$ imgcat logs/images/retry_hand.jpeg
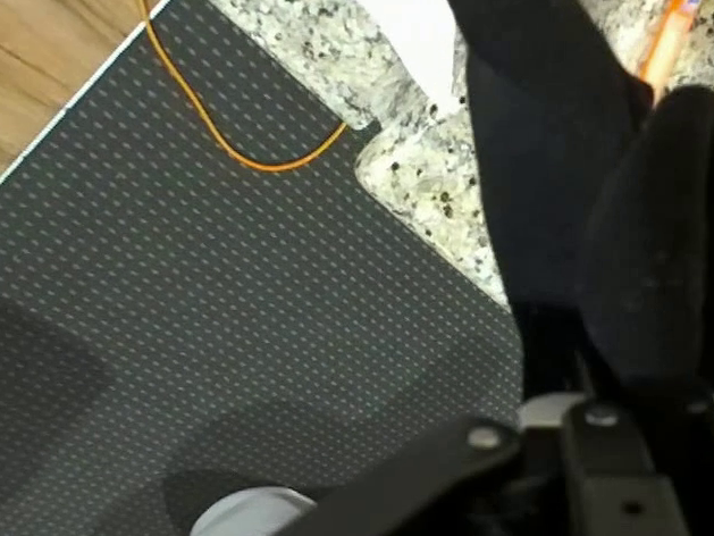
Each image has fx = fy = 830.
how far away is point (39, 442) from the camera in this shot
It's 1.85 m away.

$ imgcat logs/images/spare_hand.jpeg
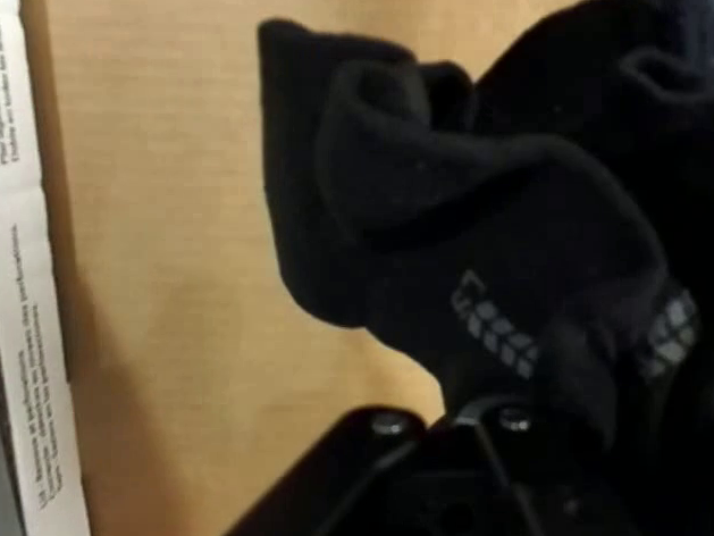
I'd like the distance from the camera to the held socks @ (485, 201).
Its depth is about 0.14 m.

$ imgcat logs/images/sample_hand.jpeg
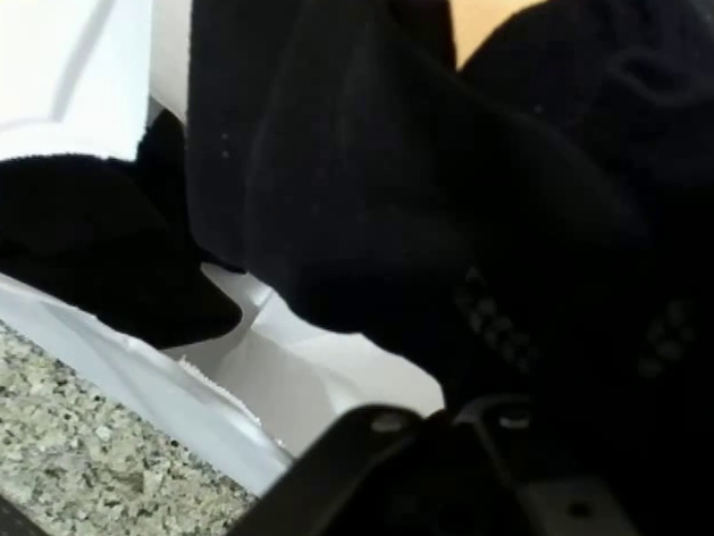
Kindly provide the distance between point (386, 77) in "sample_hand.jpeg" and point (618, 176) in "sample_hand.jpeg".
About 0.04 m.

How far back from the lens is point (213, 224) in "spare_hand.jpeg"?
Close to 0.33 m.

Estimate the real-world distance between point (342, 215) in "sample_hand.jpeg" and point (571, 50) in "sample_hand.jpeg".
They're about 0.04 m apart.

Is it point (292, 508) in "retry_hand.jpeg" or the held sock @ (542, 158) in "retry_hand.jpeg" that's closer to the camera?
Going with the held sock @ (542, 158) in "retry_hand.jpeg".

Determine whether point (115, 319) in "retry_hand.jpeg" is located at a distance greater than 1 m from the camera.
Yes

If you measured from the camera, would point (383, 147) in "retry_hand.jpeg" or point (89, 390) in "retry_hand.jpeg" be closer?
Point (383, 147) in "retry_hand.jpeg", by the look of it.

